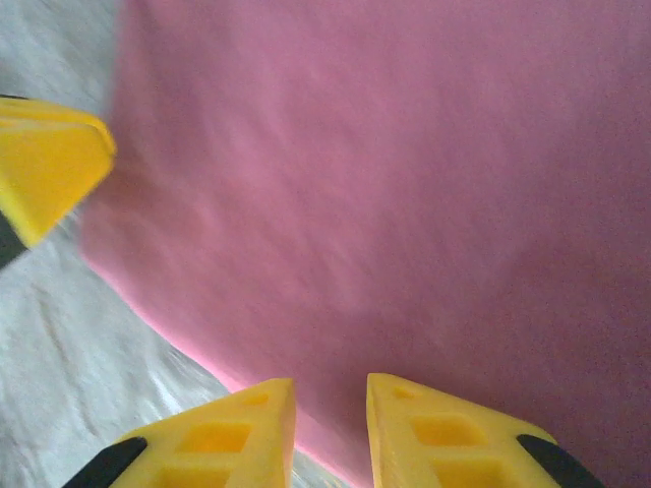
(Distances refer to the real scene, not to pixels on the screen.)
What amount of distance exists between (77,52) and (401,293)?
0.849ft

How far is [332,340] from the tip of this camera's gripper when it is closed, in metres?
0.028

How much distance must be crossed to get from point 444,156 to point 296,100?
0.196ft

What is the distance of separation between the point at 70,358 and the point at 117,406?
62 mm

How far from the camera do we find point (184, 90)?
6.47 inches

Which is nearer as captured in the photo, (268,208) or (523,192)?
(523,192)

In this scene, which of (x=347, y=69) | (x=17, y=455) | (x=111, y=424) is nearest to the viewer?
(x=347, y=69)

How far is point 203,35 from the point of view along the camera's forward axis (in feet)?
0.527

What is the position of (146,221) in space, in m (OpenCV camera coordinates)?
(-0.077, -0.010, 0.168)

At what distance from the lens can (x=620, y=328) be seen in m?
0.083

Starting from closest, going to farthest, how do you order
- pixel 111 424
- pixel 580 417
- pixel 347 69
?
pixel 580 417
pixel 347 69
pixel 111 424

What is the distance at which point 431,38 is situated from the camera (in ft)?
0.351

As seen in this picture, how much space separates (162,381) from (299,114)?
0.143 metres

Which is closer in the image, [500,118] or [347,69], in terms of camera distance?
[500,118]

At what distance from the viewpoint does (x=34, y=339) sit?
11.41 inches

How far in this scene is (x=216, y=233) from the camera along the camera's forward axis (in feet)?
0.491

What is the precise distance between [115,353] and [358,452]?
0.163 metres

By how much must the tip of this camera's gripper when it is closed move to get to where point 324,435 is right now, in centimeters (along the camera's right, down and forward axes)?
(-0.2, 2.4, 2.9)

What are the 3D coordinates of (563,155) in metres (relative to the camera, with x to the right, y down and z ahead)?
(0.055, -0.021, 0.091)

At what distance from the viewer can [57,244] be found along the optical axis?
0.264 m

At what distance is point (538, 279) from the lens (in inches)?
3.62

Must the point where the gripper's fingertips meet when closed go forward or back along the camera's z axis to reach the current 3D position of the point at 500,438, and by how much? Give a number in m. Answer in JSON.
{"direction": "back", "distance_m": 0.031}

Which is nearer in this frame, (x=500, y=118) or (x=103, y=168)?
(x=500, y=118)

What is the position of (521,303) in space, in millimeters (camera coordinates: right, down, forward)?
(46, 14, 94)

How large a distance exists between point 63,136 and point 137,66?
2.97 inches

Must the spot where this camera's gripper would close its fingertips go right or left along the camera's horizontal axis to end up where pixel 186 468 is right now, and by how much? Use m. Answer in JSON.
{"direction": "left", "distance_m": 0.022}

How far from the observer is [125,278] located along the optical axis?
0.177m
